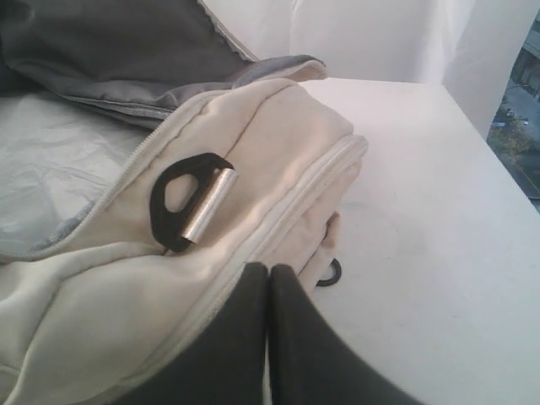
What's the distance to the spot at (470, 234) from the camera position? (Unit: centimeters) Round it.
39 centimeters
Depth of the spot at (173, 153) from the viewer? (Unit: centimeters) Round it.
20 centimeters
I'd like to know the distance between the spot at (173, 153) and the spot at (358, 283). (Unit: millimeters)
203 millimeters
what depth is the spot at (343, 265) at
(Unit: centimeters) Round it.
35 centimeters
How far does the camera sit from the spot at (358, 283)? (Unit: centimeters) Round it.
33 centimeters
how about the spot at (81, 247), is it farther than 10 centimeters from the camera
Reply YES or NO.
YES
